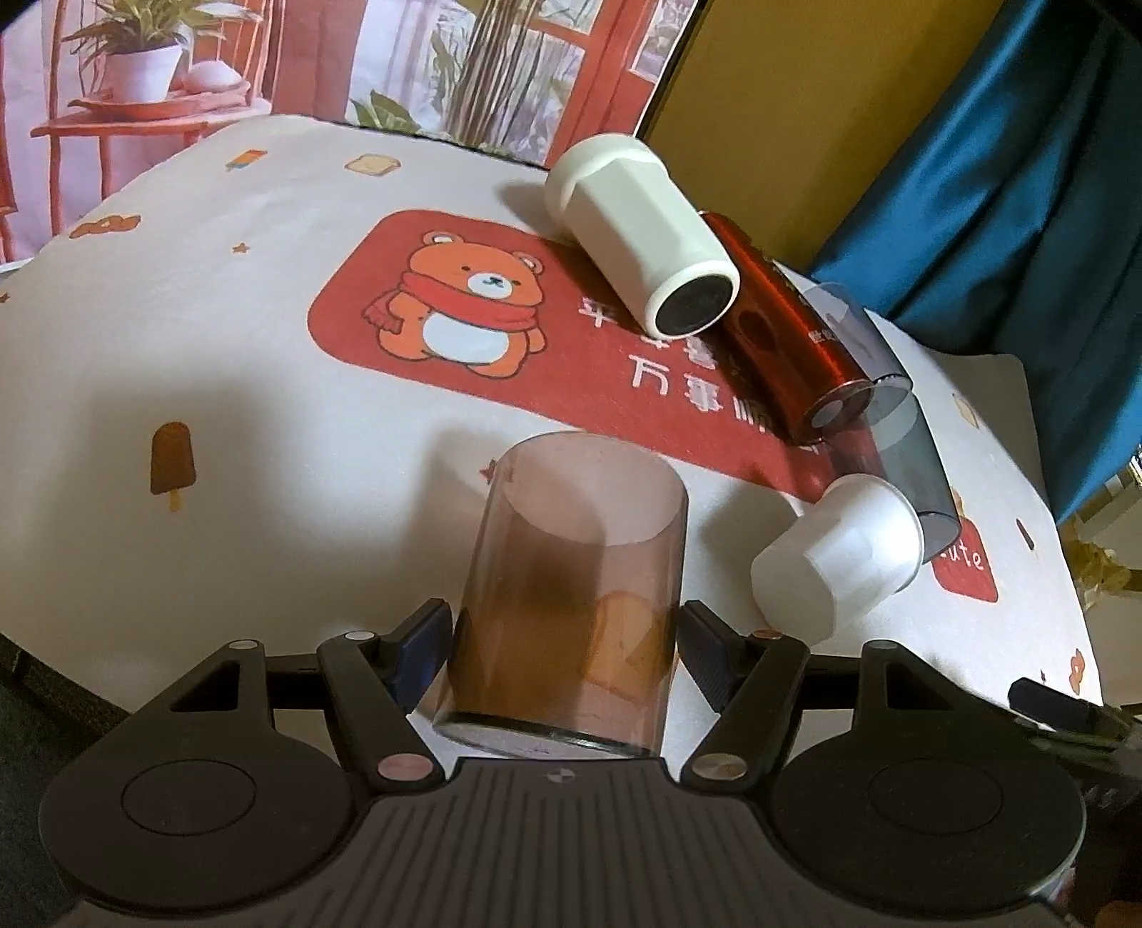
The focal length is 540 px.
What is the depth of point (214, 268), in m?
0.243
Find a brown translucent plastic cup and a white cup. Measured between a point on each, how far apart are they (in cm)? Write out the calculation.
Brown translucent plastic cup: pixel (561, 665), depth ≈ 11.5 cm
White cup: pixel (854, 549), depth ≈ 19.5 cm
Offset in the image plane ≈ 12.1 cm
Depth offset = 19.5 - 11.5 = 8.0 cm
Total distance = √(offset in the image plane² + depth offset²) = √(12.1² + 8.0²) = 14.5 cm
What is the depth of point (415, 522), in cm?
19.9
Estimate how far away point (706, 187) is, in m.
0.577
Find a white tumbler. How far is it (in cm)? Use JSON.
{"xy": [608, 191], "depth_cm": 29.7}
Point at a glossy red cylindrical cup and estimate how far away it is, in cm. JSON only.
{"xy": [811, 385], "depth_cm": 28.0}
